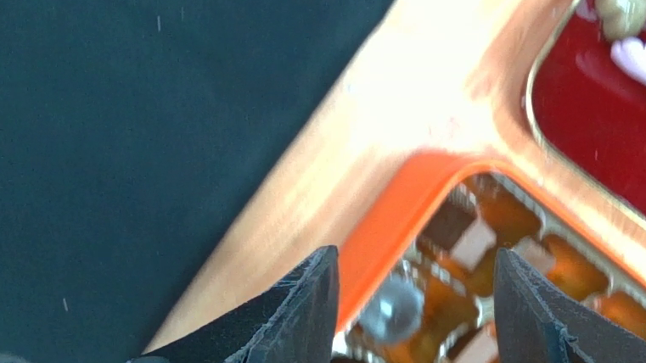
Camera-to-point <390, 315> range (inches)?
8.8 in

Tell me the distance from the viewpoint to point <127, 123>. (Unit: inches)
8.8 in

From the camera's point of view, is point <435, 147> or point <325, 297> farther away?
point <435, 147>

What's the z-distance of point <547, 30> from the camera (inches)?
9.9 in

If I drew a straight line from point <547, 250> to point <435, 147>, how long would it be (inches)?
2.7 in

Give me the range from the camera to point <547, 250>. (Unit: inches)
8.8 in

